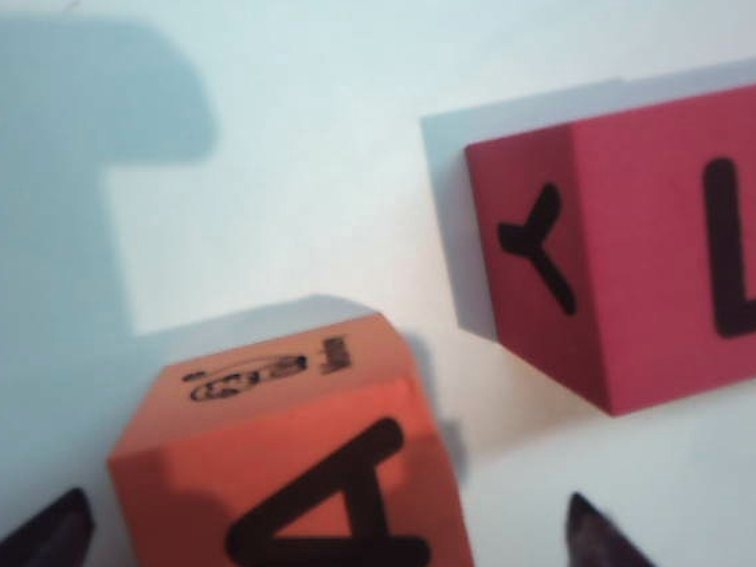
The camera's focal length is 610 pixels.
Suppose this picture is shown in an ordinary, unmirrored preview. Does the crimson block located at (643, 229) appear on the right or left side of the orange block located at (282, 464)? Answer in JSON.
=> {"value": "right"}
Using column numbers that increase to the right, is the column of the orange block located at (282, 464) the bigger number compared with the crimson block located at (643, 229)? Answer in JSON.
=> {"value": "no"}
